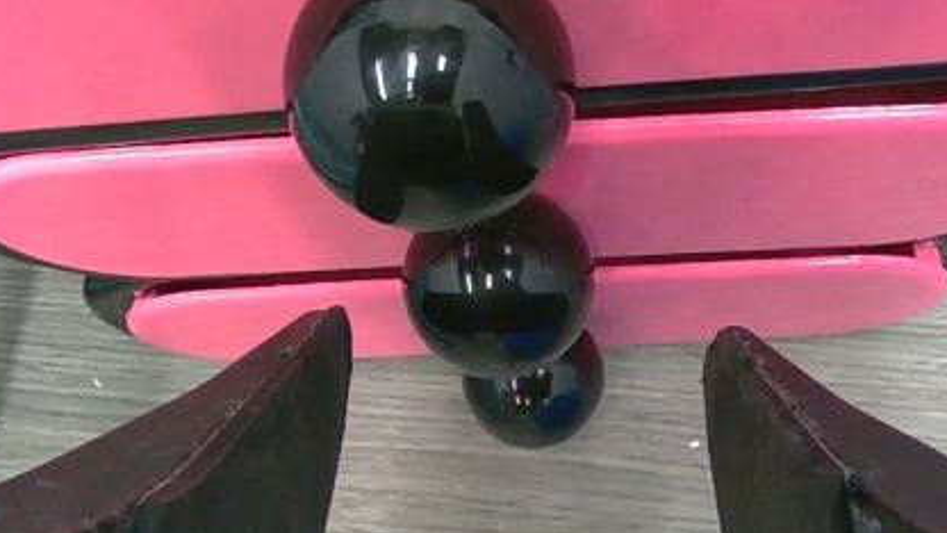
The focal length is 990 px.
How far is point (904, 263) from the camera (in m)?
0.190
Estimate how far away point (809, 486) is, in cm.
9.2
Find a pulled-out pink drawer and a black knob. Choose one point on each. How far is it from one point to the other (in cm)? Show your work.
Pulled-out pink drawer: at (820, 171), depth ≈ 15.2 cm
Black knob: at (497, 281), depth ≈ 15.0 cm
Gap in the image plane ≈ 5.2 cm
Depth gap = 15.2 - 15.0 = 0.2 cm
Distance = √(gap in the image plane² + depth gap²) = √(5.2² + 0.2²) = 5.2 cm
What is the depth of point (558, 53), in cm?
10.4
